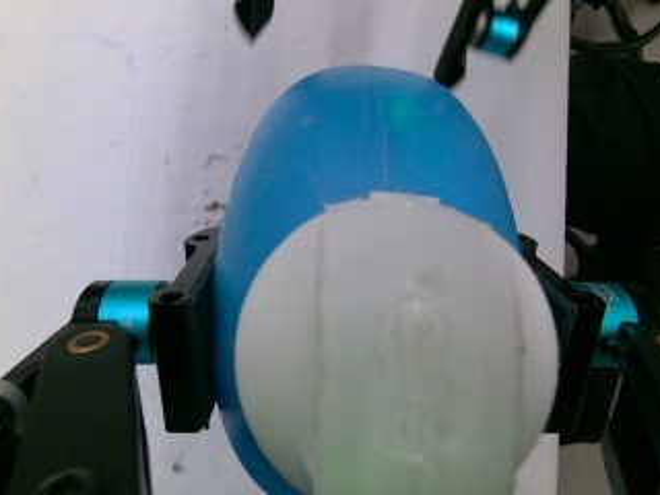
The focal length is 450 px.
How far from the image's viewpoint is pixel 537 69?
312 millimetres

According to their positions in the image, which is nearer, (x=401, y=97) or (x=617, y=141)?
(x=401, y=97)

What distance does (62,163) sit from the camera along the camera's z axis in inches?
12.04

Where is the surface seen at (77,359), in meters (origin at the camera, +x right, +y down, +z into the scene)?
(-0.039, 0.017, 0.067)

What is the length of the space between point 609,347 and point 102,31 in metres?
0.352

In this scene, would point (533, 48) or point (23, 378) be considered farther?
point (533, 48)

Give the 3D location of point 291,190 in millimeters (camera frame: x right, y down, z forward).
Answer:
(-7, -10, 79)

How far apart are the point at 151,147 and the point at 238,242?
10.13 inches

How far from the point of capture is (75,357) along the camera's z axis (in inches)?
2.66

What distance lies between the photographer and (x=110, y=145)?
12.08 inches

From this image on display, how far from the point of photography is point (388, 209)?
65mm

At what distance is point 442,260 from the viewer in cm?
6.1

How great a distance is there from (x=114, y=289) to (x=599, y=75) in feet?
1.608

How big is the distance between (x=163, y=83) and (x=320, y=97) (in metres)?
0.260

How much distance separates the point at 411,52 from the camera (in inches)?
12.27

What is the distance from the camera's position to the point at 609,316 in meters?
0.085

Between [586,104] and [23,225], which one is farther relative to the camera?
[586,104]

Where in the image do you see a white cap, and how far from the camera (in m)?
[394,351], 0.055 m
